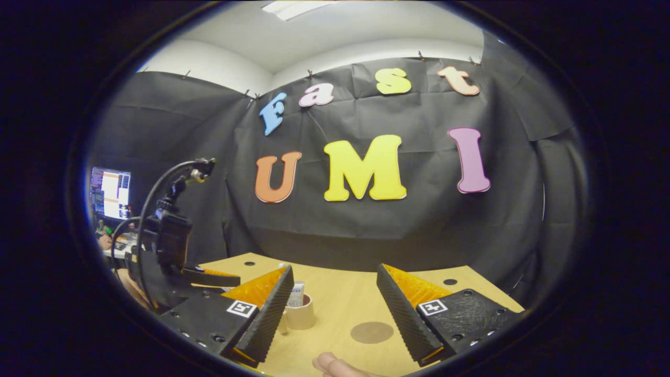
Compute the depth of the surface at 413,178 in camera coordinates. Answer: 0.609 m or so.
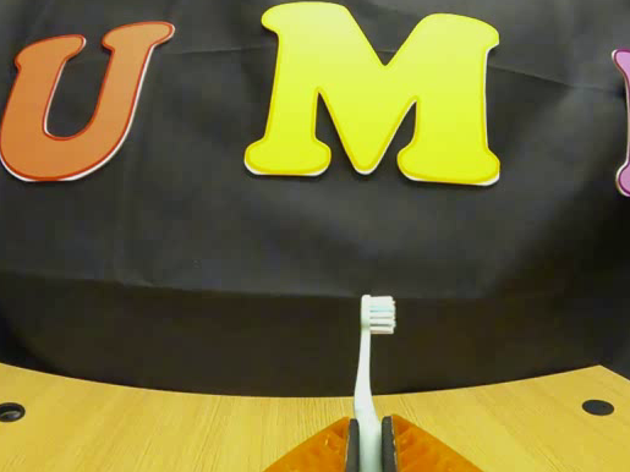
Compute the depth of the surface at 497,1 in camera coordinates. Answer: 0.481 m or so.
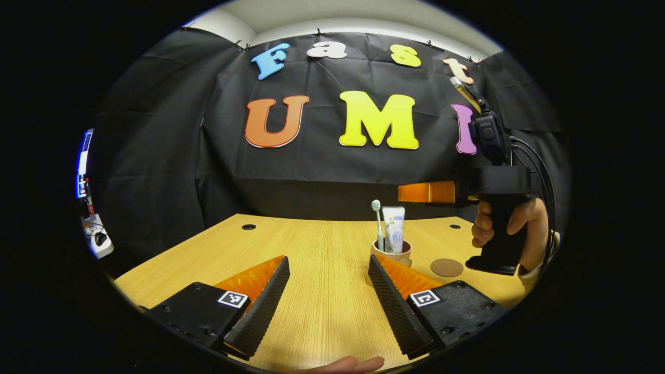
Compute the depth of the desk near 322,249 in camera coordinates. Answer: 0.393 m or so.
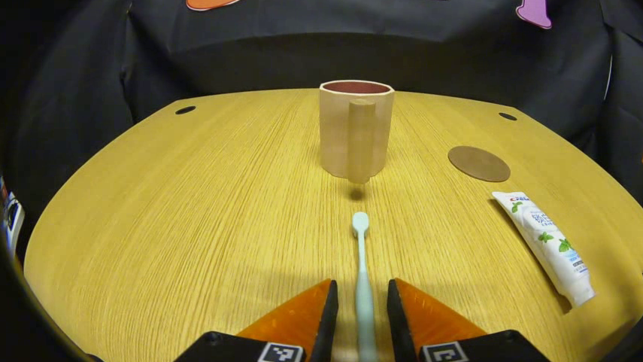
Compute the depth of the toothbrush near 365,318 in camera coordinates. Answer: 0.122 m or so.
